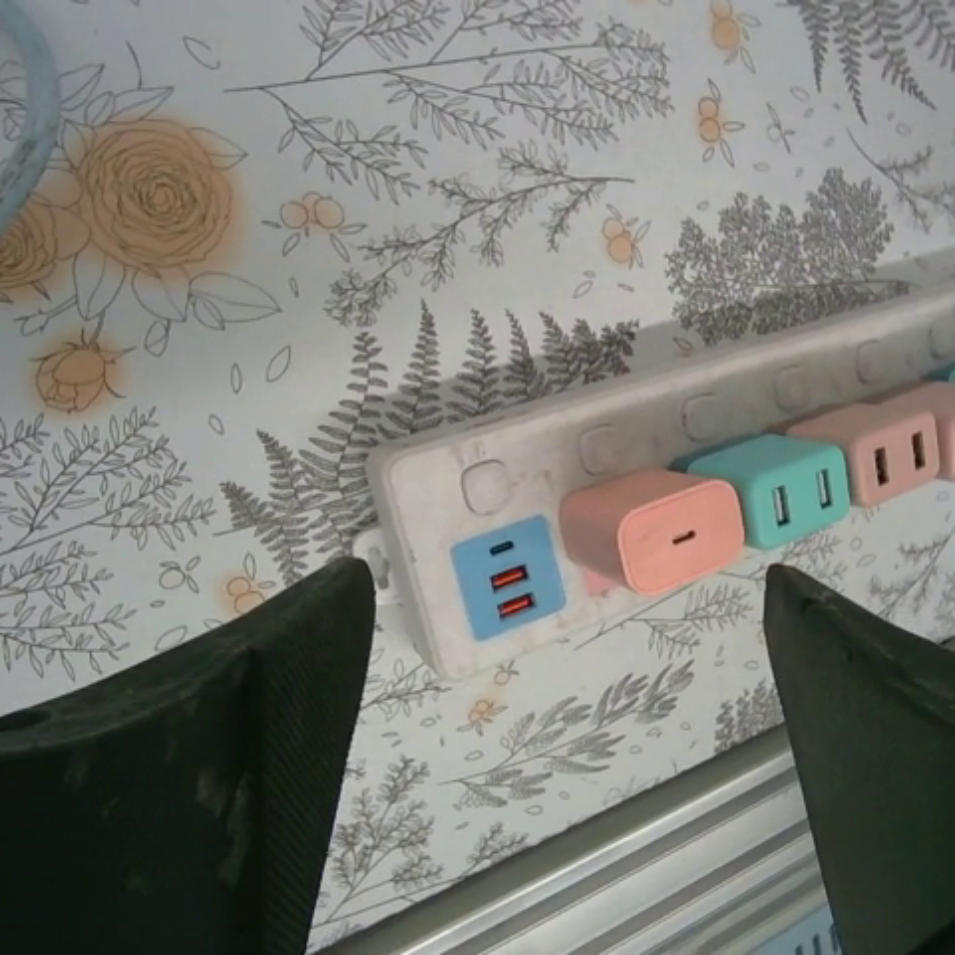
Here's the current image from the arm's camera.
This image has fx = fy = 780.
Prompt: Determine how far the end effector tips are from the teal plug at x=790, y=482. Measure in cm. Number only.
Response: 11.6

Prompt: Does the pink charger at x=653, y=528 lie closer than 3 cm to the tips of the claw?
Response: No

